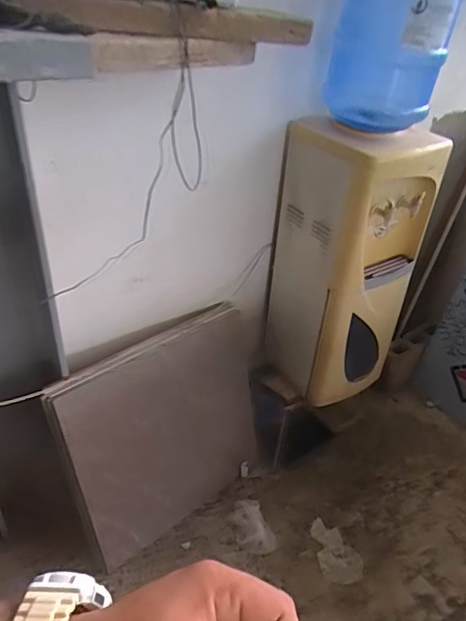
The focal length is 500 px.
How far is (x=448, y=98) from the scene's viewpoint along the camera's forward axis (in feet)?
4.902

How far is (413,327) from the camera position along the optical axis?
6.481 feet

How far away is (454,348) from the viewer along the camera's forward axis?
1806 millimetres

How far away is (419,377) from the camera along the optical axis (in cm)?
189.2

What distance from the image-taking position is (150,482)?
4.399ft

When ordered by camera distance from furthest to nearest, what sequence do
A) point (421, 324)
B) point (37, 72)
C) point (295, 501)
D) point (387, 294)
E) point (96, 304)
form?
point (421, 324) > point (295, 501) > point (387, 294) > point (96, 304) > point (37, 72)

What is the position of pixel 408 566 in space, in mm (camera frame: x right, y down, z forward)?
(517, 754, 1461)

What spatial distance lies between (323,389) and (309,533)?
0.454 m

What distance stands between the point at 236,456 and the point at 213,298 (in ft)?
1.757

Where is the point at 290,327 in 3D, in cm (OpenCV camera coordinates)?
(18.7, 5.6, 161.0)

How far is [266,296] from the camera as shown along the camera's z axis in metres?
1.519

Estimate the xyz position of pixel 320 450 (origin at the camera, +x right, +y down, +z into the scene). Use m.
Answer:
(0.301, 0.482, 1.713)

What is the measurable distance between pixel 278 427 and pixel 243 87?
42.88 inches

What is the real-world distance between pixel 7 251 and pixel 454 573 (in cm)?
148.2

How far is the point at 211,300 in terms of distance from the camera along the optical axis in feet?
4.745

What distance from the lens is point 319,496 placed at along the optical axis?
1.599 metres

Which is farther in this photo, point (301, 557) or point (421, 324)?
point (421, 324)

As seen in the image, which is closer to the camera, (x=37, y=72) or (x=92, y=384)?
(x=37, y=72)

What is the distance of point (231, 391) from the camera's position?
155.6 centimetres

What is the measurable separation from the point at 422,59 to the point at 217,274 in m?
0.700

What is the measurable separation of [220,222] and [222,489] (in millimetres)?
883

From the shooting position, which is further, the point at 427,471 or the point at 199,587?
the point at 427,471

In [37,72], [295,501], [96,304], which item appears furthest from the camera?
[295,501]
